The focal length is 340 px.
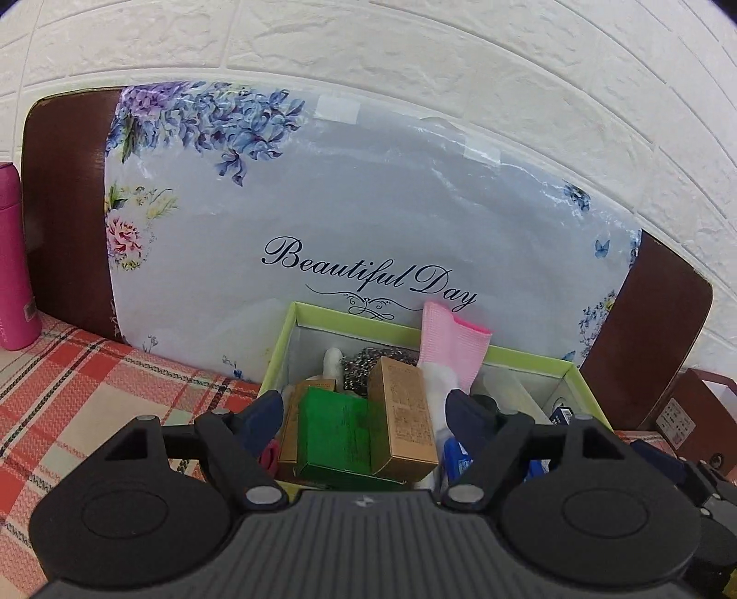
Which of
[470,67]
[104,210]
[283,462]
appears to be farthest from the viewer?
[104,210]

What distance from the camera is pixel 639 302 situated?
0.903 ft

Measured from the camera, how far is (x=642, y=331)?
292 mm

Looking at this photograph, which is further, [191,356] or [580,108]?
[191,356]

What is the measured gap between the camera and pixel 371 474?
0.177m

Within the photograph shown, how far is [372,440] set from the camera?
19.5 cm

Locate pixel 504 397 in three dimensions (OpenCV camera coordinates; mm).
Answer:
(126, 77, 284)

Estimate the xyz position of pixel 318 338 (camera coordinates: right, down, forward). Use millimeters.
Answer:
(-38, 22, 287)

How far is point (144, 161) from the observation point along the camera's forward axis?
0.694ft

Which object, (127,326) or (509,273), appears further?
(127,326)

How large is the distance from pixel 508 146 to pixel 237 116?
0.676 feet

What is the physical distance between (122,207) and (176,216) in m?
0.057

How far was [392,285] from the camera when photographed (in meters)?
0.269

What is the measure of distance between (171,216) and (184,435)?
21.2 centimetres

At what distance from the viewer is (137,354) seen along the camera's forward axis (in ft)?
0.956

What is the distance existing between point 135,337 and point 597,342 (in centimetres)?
48.1

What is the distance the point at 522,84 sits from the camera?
20.7cm

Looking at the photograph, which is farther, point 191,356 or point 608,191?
point 191,356

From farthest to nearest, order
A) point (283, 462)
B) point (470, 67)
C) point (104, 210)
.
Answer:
point (104, 210)
point (470, 67)
point (283, 462)

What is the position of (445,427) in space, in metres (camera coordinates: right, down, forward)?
(0.054, 0.076, 0.213)

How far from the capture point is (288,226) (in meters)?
0.244

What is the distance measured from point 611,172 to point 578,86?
8.5cm

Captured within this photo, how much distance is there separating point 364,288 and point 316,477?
0.150m
